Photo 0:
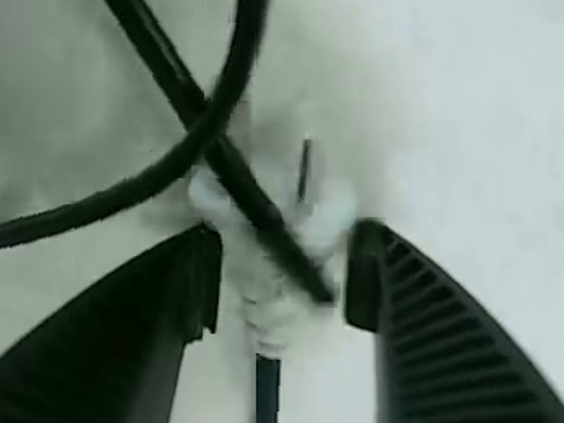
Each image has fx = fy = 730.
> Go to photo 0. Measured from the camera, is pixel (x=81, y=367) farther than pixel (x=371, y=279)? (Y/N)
N
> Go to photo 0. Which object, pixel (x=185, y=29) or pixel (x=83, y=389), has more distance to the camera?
pixel (x=185, y=29)
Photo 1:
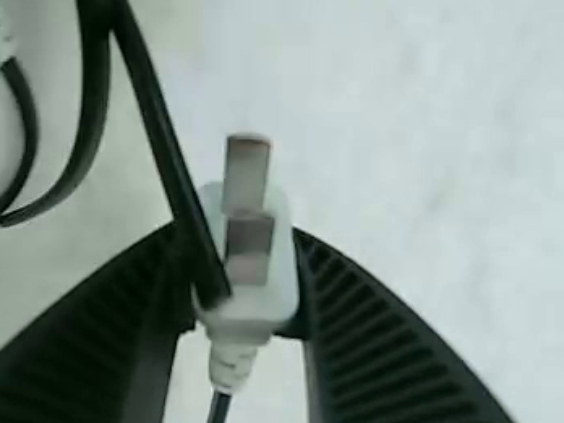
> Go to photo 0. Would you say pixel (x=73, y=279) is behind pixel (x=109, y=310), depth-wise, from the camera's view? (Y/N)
Y
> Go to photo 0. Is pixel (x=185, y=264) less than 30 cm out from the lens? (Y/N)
Y
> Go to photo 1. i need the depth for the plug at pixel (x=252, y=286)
12.6 cm
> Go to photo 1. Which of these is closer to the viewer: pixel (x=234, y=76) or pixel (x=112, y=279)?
pixel (x=112, y=279)
